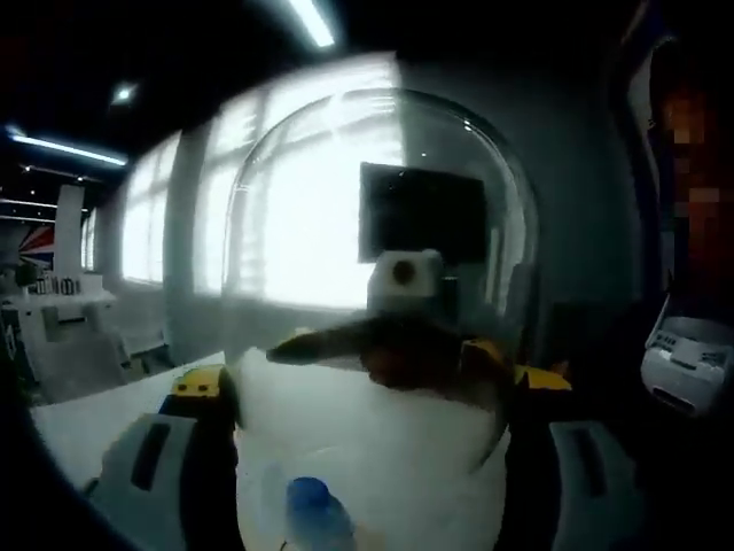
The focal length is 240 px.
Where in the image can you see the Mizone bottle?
[315,517]

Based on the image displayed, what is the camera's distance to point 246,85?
169.6 centimetres

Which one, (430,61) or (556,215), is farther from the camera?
(430,61)

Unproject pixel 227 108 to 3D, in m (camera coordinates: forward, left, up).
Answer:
(1.728, 1.461, 1.595)

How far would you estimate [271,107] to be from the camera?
5.160 feet

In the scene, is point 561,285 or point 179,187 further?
point 179,187

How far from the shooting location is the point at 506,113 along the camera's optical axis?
42.97 inches

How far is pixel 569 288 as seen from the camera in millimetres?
960

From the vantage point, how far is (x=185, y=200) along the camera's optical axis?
176.7 cm

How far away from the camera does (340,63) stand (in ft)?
4.73

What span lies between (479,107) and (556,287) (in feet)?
3.72

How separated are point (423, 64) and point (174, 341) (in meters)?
3.06

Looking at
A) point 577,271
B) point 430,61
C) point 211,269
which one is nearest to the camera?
point 577,271

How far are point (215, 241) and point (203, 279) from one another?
32.8cm

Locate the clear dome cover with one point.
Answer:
(379, 264)

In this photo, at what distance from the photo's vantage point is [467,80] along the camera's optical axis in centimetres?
117.5

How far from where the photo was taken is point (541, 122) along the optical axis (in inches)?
39.48

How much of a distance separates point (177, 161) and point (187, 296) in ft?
5.26

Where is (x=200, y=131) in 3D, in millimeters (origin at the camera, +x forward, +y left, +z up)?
(1822, 1870, 1468)
